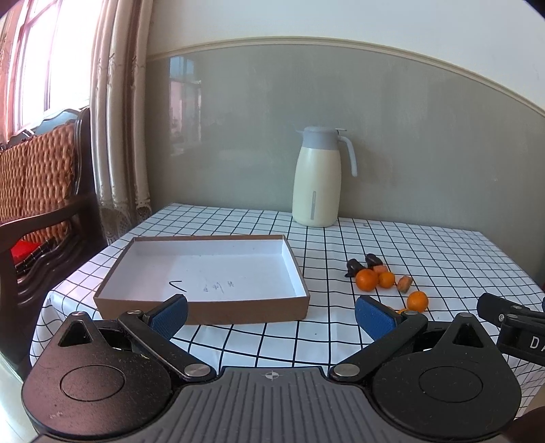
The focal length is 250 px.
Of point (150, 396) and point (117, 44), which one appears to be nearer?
point (150, 396)

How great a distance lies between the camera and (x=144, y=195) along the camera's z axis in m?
0.80

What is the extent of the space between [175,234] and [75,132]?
1.997 feet

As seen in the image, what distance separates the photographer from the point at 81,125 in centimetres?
66.5

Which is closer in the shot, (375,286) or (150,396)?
(150,396)

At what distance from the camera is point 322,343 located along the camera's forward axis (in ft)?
1.08

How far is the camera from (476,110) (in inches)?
22.68

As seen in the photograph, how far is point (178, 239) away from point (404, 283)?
455 mm

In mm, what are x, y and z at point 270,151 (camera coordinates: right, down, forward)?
(-7, -257, 755)

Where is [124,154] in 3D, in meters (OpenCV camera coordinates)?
(-0.494, -0.269, 0.716)

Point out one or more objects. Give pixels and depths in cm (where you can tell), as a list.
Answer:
- shallow brown cardboard box (204, 311): 33.9 cm
- wooden chair (44, 191)

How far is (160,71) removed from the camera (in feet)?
2.27

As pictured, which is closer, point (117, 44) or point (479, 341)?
point (479, 341)

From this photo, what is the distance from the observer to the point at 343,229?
0.70 meters

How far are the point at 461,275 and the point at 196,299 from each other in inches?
22.58

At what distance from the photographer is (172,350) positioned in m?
0.07

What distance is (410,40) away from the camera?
0.54 metres

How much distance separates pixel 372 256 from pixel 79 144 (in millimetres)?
998
